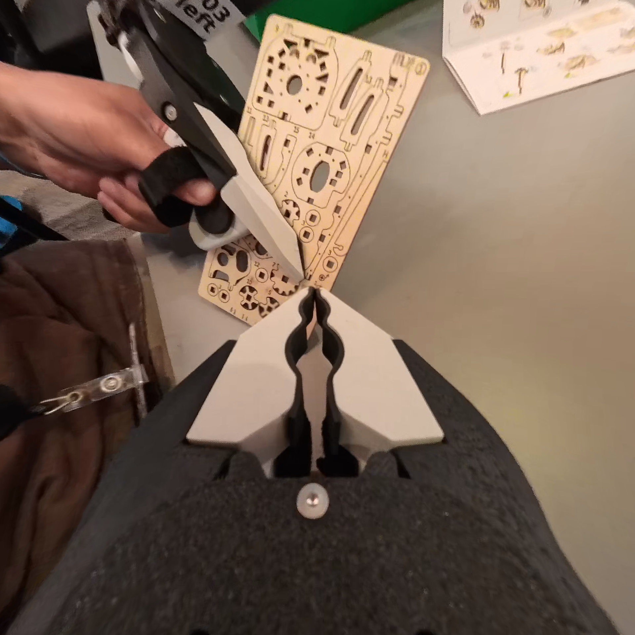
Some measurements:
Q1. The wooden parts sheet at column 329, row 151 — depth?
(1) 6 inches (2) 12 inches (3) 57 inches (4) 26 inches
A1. 1

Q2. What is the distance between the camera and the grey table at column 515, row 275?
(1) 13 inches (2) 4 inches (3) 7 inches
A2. 3

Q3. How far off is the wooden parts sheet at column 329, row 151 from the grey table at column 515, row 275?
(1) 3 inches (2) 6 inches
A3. 2

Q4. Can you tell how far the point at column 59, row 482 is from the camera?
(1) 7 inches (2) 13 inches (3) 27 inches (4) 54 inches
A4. 1

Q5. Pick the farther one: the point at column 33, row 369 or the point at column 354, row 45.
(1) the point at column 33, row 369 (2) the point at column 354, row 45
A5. 1

